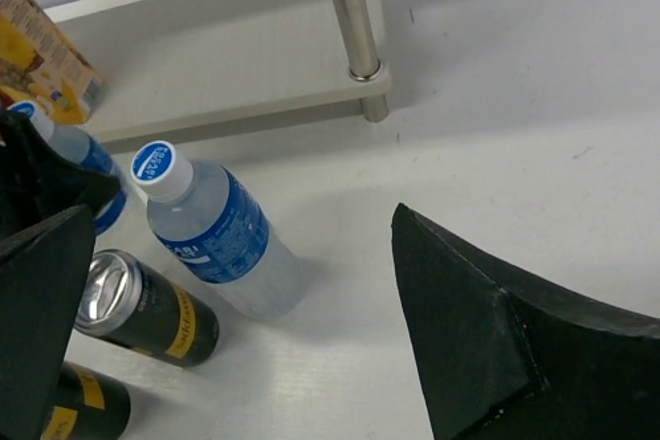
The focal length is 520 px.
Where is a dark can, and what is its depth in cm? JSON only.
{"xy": [134, 308], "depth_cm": 32.8}
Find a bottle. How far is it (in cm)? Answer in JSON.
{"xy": [204, 218], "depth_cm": 31.1}
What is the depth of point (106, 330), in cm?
32.1
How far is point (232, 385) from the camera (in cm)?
41.8
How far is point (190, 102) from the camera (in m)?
0.512
